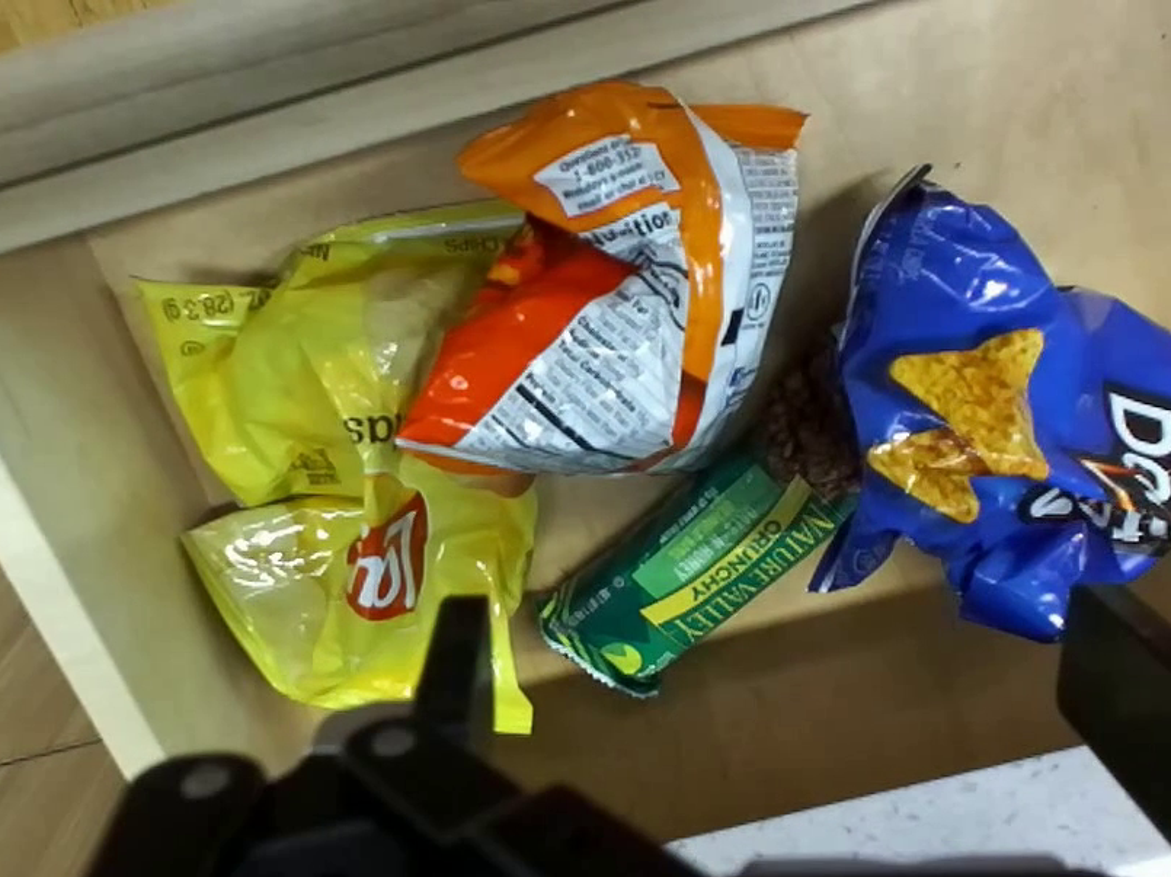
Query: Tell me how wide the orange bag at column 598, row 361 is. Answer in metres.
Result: 0.066 metres
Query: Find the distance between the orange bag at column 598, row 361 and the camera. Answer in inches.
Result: 9.6 inches
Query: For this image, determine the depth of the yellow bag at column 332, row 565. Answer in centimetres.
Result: 30.5 centimetres
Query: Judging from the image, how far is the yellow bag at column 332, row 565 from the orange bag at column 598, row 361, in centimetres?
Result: 10.8 centimetres
